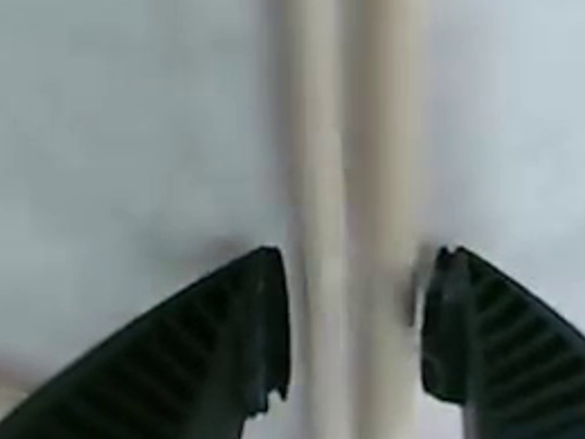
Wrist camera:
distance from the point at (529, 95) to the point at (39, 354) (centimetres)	8.0
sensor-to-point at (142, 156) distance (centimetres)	14.0
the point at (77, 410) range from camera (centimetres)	10.5
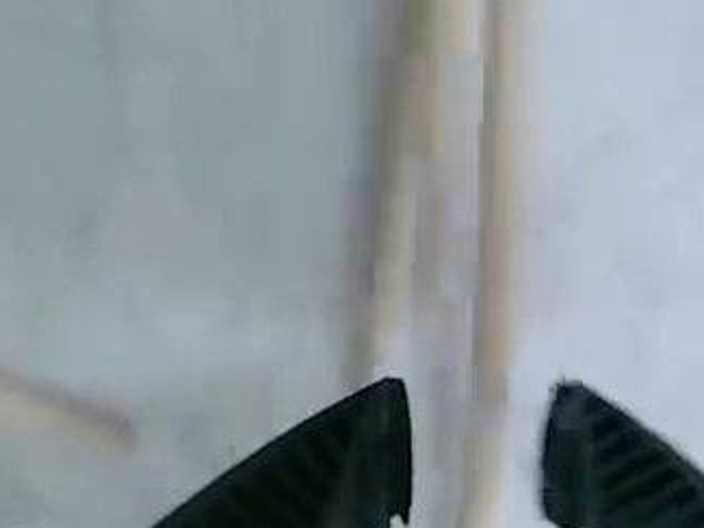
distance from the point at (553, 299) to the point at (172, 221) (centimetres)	5.7
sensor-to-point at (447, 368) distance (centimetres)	14.7
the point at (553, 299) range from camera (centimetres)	14.4
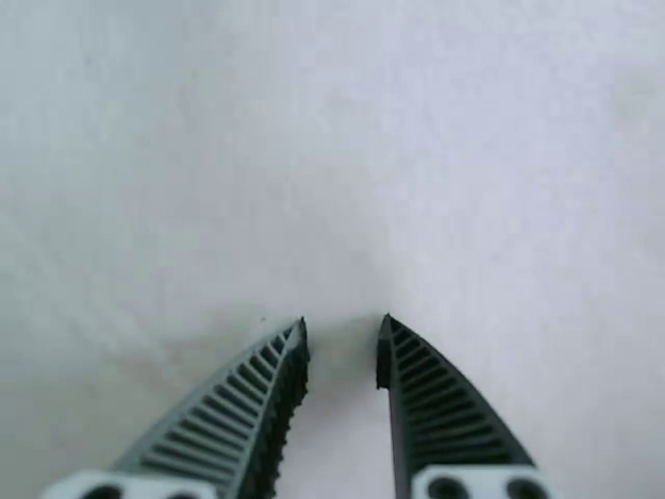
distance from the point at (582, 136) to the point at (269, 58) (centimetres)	9.9
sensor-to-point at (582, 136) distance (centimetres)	14.7
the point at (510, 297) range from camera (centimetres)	15.0
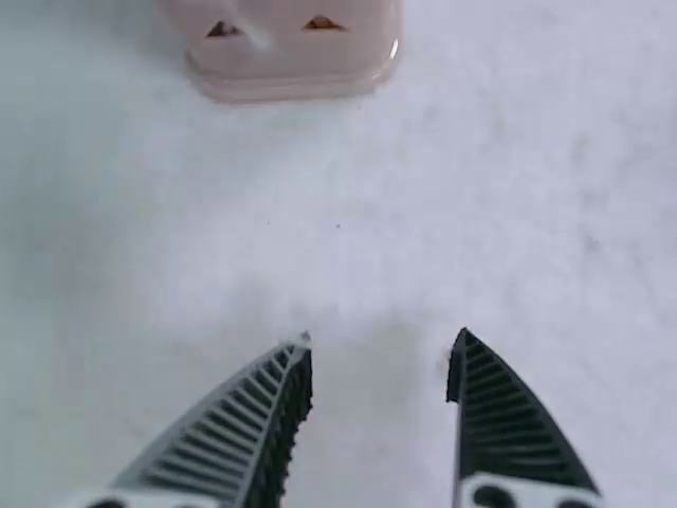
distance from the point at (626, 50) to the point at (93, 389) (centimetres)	23.2
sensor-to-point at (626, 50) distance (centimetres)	17.3
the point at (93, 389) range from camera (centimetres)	18.0
